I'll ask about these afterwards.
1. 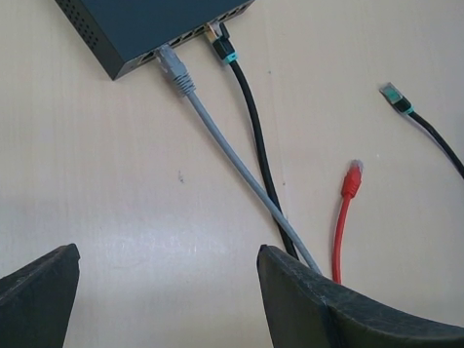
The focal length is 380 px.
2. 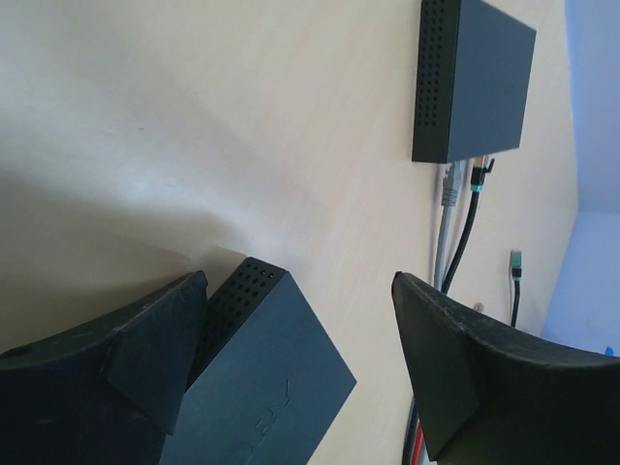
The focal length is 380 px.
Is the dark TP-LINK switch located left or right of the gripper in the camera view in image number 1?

Left.

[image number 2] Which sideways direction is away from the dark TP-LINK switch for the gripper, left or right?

Left.

